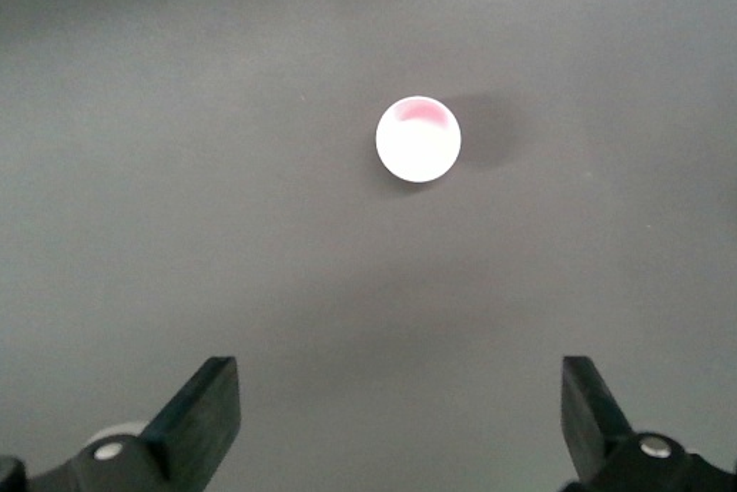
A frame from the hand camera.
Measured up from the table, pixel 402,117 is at 3.6 cm.
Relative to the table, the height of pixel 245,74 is 0.0 cm.
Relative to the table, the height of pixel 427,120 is 3.5 cm.
